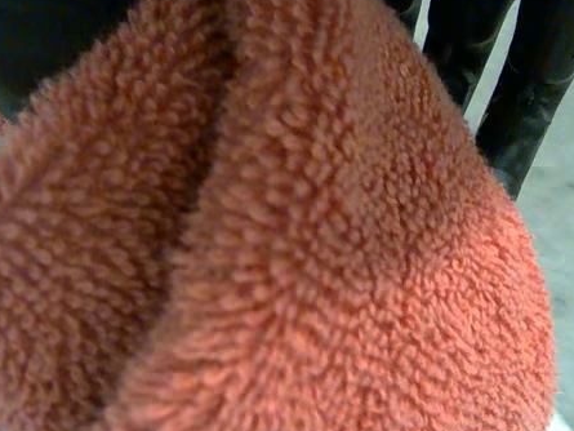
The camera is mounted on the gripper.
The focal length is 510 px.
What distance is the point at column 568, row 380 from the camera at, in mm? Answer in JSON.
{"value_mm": 495}
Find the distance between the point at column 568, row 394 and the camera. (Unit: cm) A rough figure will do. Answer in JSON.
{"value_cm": 49}
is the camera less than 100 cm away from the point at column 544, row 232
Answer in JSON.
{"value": true}
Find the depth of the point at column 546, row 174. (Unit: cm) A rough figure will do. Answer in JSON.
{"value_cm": 52}
